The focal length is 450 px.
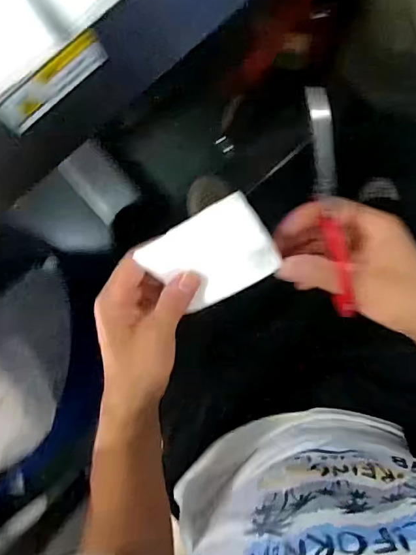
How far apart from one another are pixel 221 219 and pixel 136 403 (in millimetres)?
168

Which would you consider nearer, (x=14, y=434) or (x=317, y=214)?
(x=317, y=214)

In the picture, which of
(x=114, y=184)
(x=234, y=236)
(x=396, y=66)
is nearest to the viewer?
(x=234, y=236)

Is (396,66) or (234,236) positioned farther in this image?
(396,66)

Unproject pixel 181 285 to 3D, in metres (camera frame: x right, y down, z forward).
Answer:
(-0.023, 0.006, 0.379)

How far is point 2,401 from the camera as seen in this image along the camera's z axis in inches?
25.42

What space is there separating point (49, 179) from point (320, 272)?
91.8 cm

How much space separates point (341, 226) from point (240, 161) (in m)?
1.00

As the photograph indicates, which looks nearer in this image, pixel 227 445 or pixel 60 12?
pixel 60 12

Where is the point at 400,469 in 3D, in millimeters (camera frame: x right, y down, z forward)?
(167, 167, 396)

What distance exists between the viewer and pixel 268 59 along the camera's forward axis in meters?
1.15

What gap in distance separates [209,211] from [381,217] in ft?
0.46

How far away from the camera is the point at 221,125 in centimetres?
128.6

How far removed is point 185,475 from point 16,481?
1.630 feet

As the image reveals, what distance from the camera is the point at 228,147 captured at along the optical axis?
51.39 inches

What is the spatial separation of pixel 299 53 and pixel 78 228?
72.8cm

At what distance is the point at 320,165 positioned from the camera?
0.31 metres

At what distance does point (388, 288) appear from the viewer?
36.3 centimetres

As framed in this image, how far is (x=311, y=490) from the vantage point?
1.188ft

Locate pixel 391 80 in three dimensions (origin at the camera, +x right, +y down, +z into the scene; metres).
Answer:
(0.358, -0.384, 0.852)

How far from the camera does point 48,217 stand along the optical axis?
111.4 cm

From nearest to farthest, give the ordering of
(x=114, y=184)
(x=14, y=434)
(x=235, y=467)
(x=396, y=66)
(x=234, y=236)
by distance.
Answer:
(x=234, y=236), (x=235, y=467), (x=14, y=434), (x=396, y=66), (x=114, y=184)

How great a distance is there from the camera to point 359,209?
36.2cm
